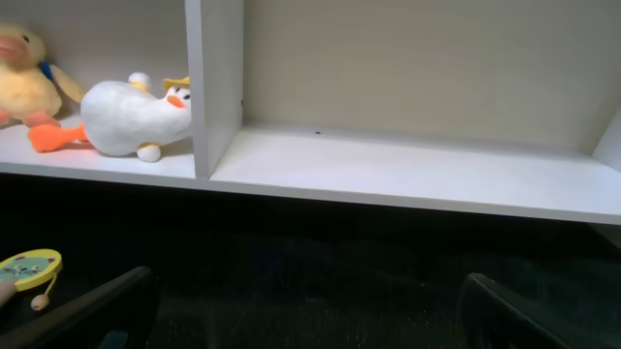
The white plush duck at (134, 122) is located twenty-eight centimetres from the end effector's fingertips.
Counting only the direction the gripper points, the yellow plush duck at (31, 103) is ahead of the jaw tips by twenty-eight centimetres.
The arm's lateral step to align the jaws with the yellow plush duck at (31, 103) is thirty-two centimetres left.
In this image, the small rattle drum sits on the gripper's left.
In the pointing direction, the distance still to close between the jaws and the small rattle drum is thirteen centimetres.
